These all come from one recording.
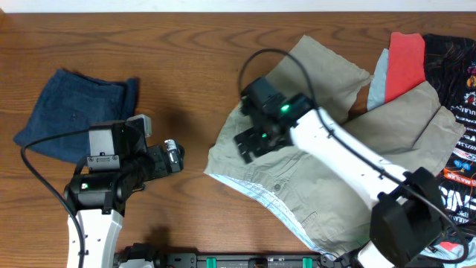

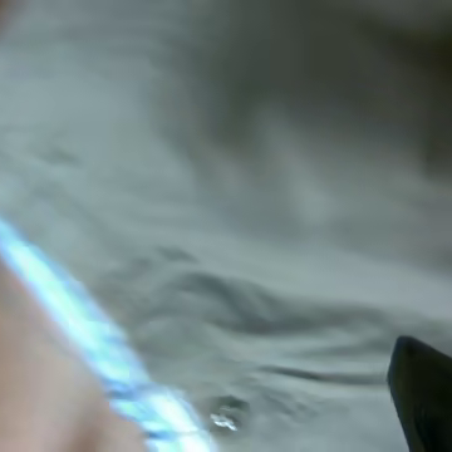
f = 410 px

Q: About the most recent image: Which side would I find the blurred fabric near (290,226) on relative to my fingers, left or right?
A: Right
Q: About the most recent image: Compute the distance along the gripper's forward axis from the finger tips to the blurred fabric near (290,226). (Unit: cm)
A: Approximately 9.5 cm
